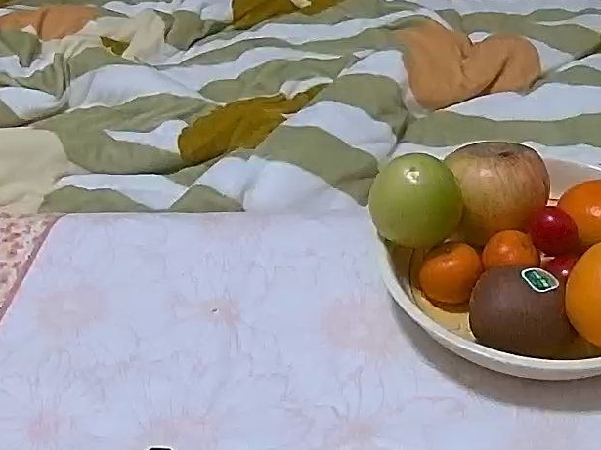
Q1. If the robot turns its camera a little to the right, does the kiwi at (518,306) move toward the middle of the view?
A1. yes

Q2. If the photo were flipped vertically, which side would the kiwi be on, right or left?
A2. right

